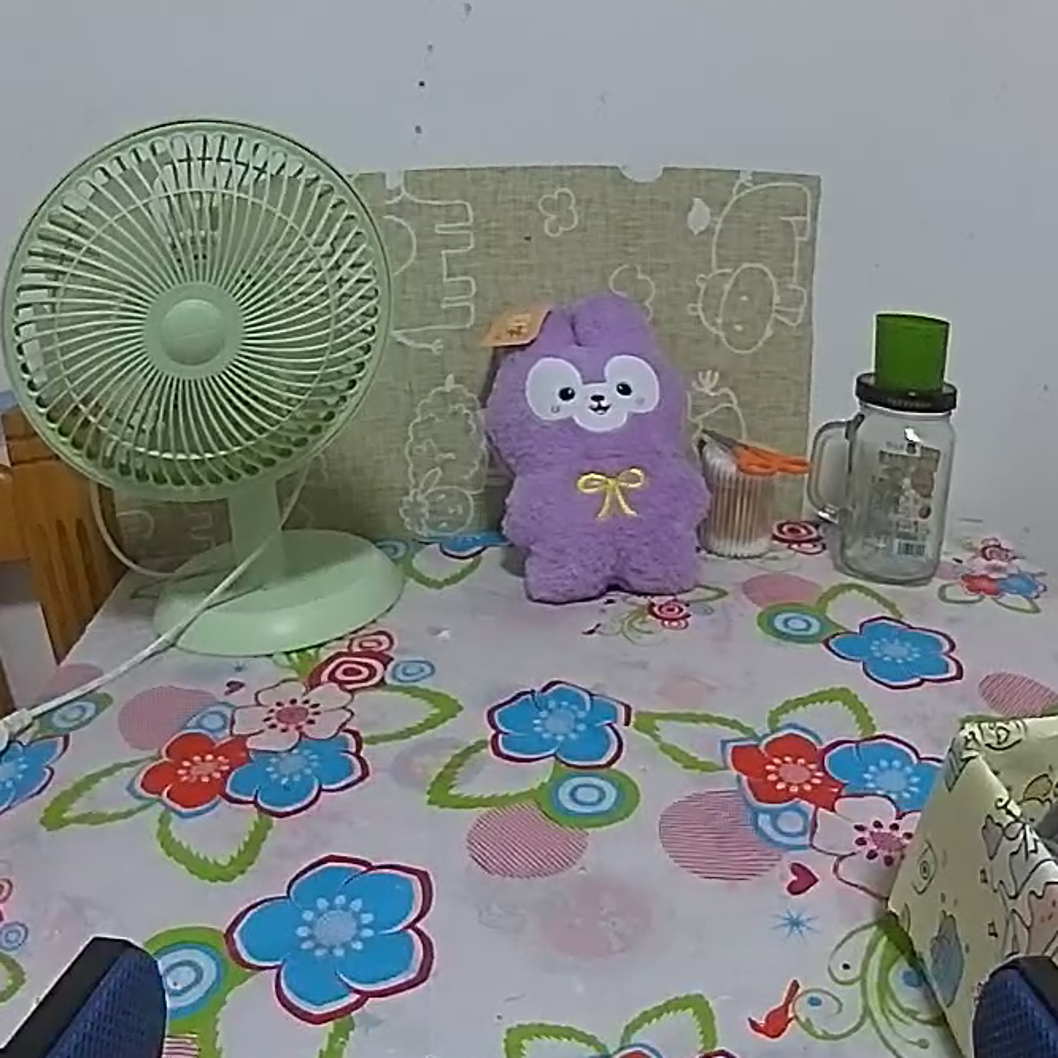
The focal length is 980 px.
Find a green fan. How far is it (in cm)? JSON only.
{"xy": [196, 293], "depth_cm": 44.6}
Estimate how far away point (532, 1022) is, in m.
0.340
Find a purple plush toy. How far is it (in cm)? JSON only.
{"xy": [610, 501], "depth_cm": 63.0}
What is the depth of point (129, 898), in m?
0.392
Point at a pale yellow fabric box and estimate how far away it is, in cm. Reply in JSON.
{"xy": [980, 895], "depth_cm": 29.3}
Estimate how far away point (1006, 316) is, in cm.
73.4
